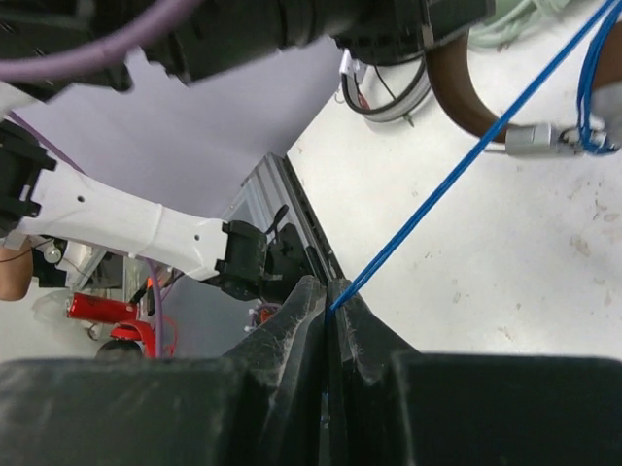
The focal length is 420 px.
The estimated depth of pixel (513,163) from the camera is 42.0 cm.
As far as I can tell, pixel (470,314) is 40.4 cm from the camera.
Seen from the camera, of pixel (19,195) and pixel (453,93) the further one is pixel (19,195).
From the lens, pixel (325,59) is about 70.7 cm away.
The estimated depth of pixel (124,83) from the camera is 20.0 cm.
Pixel (553,197) has a depth from the camera of 37.8 cm.
